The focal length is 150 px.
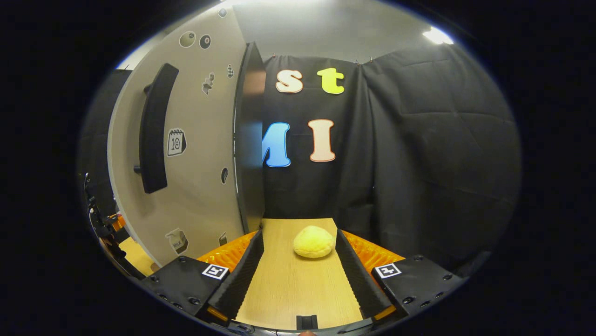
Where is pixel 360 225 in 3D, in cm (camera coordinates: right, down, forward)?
(39.7, 39.7, 85.0)

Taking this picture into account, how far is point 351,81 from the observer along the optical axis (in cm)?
82.5

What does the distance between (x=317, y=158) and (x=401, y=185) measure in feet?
1.681

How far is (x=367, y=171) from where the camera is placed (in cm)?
81.8

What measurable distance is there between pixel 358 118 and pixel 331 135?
0.734 ft

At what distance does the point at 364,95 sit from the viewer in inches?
31.81

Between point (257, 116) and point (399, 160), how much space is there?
2.411 feet

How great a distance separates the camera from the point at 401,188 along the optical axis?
659 mm

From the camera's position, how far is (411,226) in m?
0.581

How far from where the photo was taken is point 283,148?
81.3 cm

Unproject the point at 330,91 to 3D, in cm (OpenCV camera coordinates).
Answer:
(20.7, -59.5, 82.5)

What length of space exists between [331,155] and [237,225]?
2.180 feet

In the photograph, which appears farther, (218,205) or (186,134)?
(218,205)

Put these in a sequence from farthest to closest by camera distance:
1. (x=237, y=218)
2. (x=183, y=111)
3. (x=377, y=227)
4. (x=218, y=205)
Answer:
(x=377, y=227) > (x=237, y=218) > (x=218, y=205) > (x=183, y=111)

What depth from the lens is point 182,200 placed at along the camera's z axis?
158 millimetres

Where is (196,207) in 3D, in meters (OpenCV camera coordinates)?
(-0.167, 0.066, 0.192)

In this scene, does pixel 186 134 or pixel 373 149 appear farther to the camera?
pixel 373 149

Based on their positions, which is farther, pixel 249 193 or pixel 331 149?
pixel 331 149

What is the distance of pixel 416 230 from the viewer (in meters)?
0.550

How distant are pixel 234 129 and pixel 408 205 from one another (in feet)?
2.821

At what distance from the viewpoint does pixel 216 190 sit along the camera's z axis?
265 mm

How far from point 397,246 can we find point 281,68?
4.865 ft

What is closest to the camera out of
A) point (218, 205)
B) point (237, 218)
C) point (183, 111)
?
point (183, 111)
